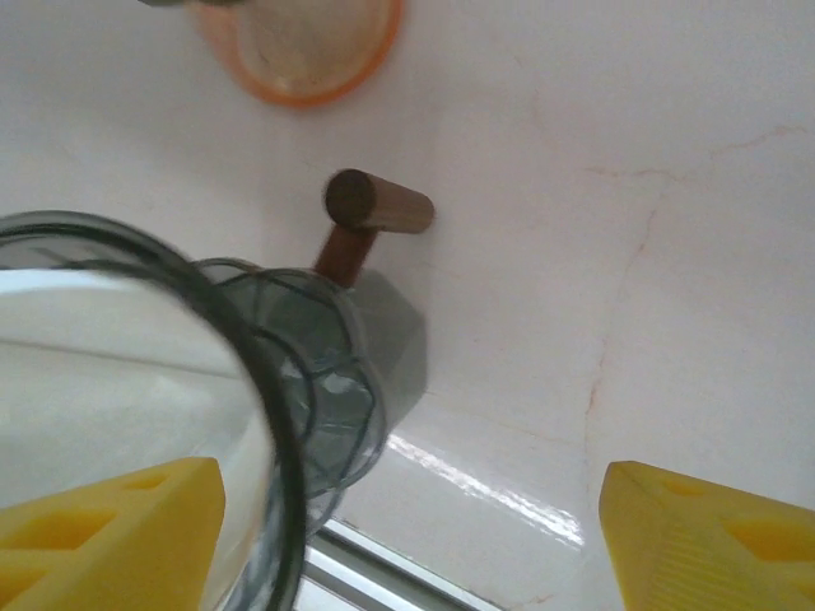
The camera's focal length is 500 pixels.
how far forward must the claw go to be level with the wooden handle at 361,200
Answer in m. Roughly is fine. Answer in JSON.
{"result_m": 0.09}
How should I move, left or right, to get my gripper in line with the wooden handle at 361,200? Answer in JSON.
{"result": "left"}
